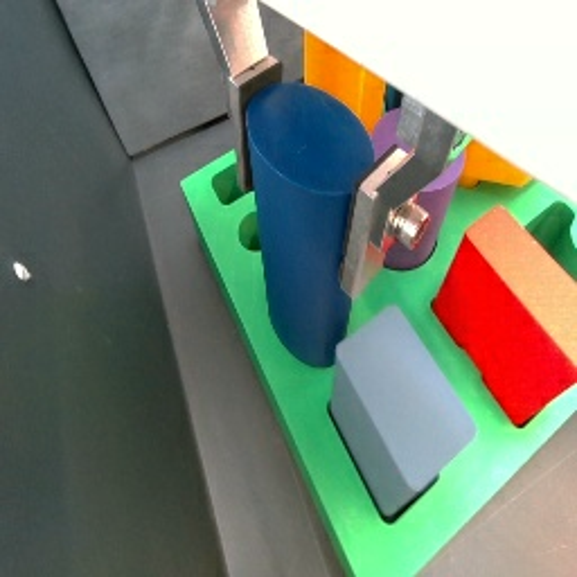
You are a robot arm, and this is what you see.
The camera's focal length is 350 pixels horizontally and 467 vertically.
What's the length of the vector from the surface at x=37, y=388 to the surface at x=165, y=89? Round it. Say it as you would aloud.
twenty-seven centimetres
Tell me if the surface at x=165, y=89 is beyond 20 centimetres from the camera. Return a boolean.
true
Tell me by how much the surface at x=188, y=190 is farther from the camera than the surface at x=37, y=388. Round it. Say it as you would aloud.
twelve centimetres
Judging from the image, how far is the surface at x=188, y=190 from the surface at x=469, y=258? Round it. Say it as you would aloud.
nineteen centimetres
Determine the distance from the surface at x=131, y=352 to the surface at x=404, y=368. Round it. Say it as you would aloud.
sixteen centimetres
